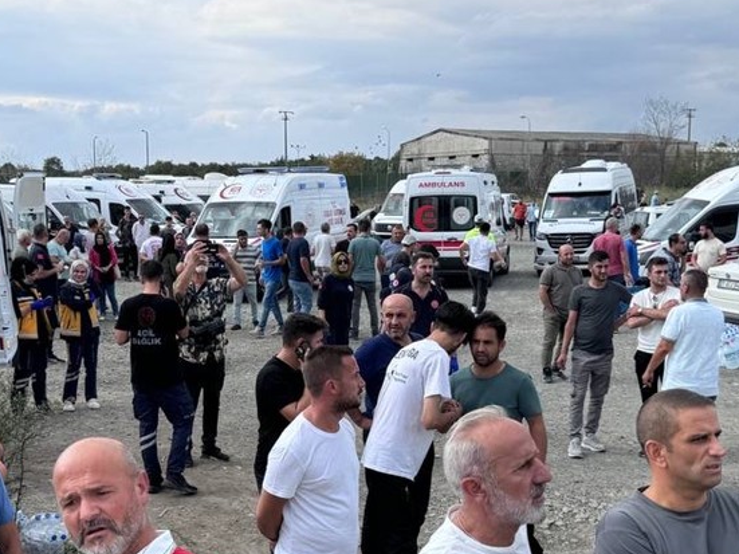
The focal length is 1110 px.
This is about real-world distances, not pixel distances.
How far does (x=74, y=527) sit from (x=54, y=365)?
13.8 m

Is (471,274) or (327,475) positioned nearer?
(327,475)

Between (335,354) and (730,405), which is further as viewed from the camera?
(730,405)

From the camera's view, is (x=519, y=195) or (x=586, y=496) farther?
(x=519, y=195)

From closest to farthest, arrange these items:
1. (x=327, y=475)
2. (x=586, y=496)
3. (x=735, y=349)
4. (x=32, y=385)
(x=327, y=475) < (x=586, y=496) < (x=32, y=385) < (x=735, y=349)

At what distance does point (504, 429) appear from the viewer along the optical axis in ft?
8.92

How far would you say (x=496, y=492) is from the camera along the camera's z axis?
8.77 feet

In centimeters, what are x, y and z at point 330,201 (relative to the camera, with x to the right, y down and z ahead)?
(-87, -164, 2493)

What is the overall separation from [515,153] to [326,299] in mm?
57620

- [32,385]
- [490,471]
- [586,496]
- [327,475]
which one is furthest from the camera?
[32,385]

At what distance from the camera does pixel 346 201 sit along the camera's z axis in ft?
85.0

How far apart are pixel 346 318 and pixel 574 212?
40.9 ft

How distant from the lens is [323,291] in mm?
14475

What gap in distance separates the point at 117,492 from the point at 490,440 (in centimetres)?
92

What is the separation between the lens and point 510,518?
2.69 m

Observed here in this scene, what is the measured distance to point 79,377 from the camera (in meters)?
13.4

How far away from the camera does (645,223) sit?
28.0m

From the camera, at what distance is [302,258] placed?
1777 cm

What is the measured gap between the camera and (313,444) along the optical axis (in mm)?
4339

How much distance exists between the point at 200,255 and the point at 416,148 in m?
71.0

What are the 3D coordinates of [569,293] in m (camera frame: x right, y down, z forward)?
(2.32, 0.20, 12.96)

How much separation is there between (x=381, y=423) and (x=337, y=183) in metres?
20.1

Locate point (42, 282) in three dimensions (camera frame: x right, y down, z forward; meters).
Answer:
(-3.74, 0.07, 12.69)
